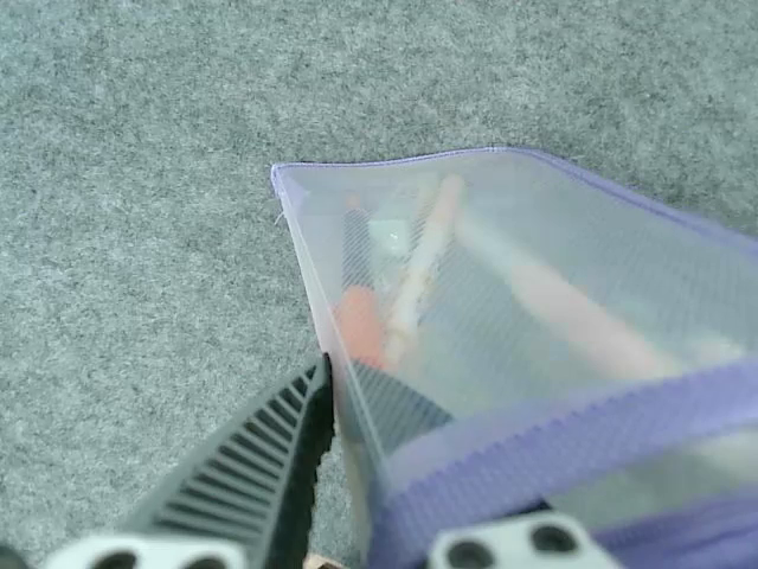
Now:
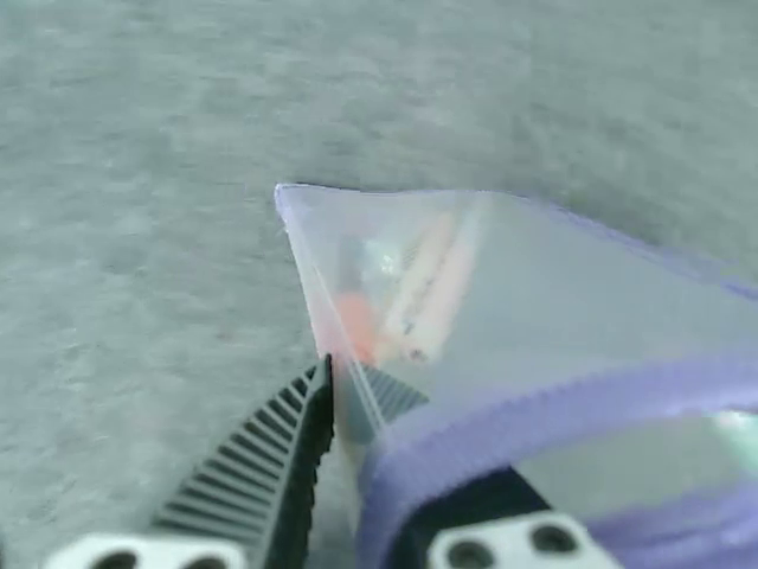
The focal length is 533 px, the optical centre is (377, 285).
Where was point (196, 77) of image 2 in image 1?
[275, 50]
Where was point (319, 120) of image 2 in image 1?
[399, 96]
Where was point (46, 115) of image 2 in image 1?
[126, 88]
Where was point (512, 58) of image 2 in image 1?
[610, 30]
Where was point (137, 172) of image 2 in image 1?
[215, 148]
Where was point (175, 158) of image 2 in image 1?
[253, 134]
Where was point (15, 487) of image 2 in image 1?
[93, 457]
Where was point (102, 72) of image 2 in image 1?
[182, 44]
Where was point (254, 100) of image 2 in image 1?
[333, 74]
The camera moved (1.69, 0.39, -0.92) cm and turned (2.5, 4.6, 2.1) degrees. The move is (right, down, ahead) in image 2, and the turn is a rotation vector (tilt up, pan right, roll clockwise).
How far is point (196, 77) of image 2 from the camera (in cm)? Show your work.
In image 1: (275, 50)
Lens distortion: small
With the camera's turn undone = (275, 50) rotated by (-2.5, -4.6, -2.1) degrees = (224, 78)
Parallax in x = 224 - 196 = 28 px
Pixels from centre = 224 - 377 = -153 px
Depth = (focal length × move right - pixels from centre × move ahead) / parallax = (533 × 1.69 - (-153) × (-0.92)) / 28 = (900.77 - 140.76) / 28 = 760.01 / 28 = 27.1 cm
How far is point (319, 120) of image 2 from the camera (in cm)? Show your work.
In image 1: (399, 96)
Lens distortion: small
With the camera's turn undone = (399, 96) rotated by (-2.5, -4.6, -2.1) degrees = (350, 122)
Parallax in x = 350 - 319 = 31 px
Pixels from centre = 350 - 377 = -27 px
Depth = (focal length × move right - pixels from centre × move ahead) / parallax = (533 × 1.69 - (-27) × (-0.92)) / 31 = (900.77 - 24.84) / 31 = 875.93 / 31 = 28.3 cm
